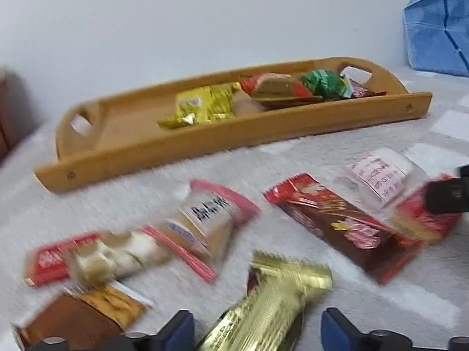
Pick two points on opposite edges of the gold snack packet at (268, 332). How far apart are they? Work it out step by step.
Actual size ≈ 3.1 cm
Opposite edges: (228, 310), (293, 346)
Size in pixels = √((293 − 228)² + (346 − 310)²) = 74 px
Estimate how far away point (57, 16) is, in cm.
53.4
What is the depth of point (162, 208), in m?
0.253
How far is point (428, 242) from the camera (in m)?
0.198
